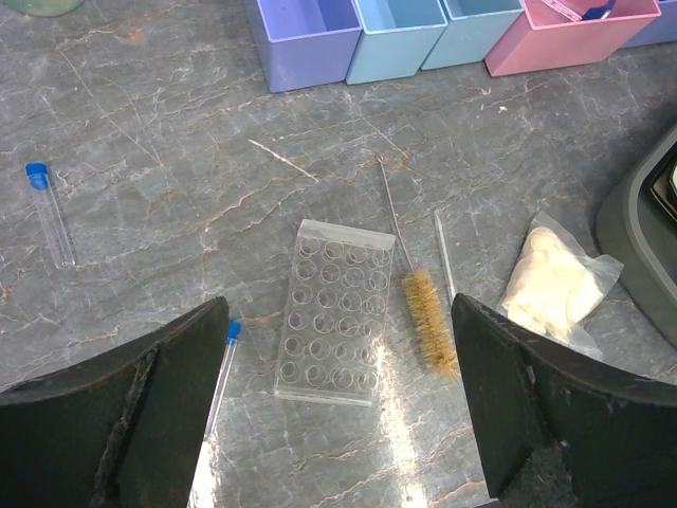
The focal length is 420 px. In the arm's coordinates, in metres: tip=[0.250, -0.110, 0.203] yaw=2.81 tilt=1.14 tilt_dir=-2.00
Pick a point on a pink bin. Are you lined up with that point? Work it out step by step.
Pink bin: at (542, 41)
Where the gripper would land if lowered vertically: (295, 335)
Error right in the image: about 0.214 m
Error up in the image: about 0.262 m
Image right, in the arm's axes = (cos(yaw), sin(yaw)) = (cos(2.81), sin(2.81)) = (-0.946, 0.326)
Image up, in the arm's axes = (-sin(yaw), cos(yaw)) = (-0.326, -0.946)
Move = error right * image right + error up * image up = 0.214 * (-0.946, 0.326) + 0.262 * (-0.326, -0.946) = (-0.288, -0.178) m
New position = tip + move = (0.250, -0.110) + (-0.288, -0.178) = (-0.038, -0.288) m
Distance to move = sqrt((-0.288)^2 + (-0.178)^2) = 0.339 m
Lined up (within 0.02 m)? 0.339 >= 0.02, so no
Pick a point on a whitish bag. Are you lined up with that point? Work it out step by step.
Whitish bag: at (557, 283)
Where the gripper would land if lowered vertically: (295, 335)
Error right in the image: about 0.230 m
Error up in the image: about 0.047 m
Image right, in the arm's axes = (cos(yaw), sin(yaw)) = (cos(2.81), sin(2.81)) = (-0.946, 0.326)
Image up, in the arm's axes = (-sin(yaw), cos(yaw)) = (-0.326, -0.946)
Move = error right * image right + error up * image up = 0.230 * (-0.946, 0.326) + 0.047 * (-0.326, -0.946) = (-0.233, 0.031) m
New position = tip + move = (0.250, -0.110) + (-0.233, 0.031) = (0.017, -0.079) m
Distance to move = sqrt((-0.233)^2 + 0.031^2) = 0.235 m
Lined up (within 0.02 m)? 0.235 >= 0.02, so no
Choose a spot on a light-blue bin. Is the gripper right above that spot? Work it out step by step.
Light-blue bin: at (394, 36)
Where the gripper would land if lowered vertically: (295, 335)
Error right in the image: about 0.067 m
Error up in the image: about 0.232 m
Image right, in the arm's axes = (cos(yaw), sin(yaw)) = (cos(2.81), sin(2.81)) = (-0.946, 0.326)
Image up, in the arm's axes = (-sin(yaw), cos(yaw)) = (-0.326, -0.946)
Move = error right * image right + error up * image up = 0.067 * (-0.946, 0.326) + 0.232 * (-0.326, -0.946) = (-0.139, -0.198) m
New position = tip + move = (0.250, -0.110) + (-0.139, -0.198) = (0.111, -0.308) m
Distance to move = sqrt((-0.139)^2 + (-0.198)^2) = 0.242 m
Lined up (within 0.02 m)? 0.242 >= 0.02, so no
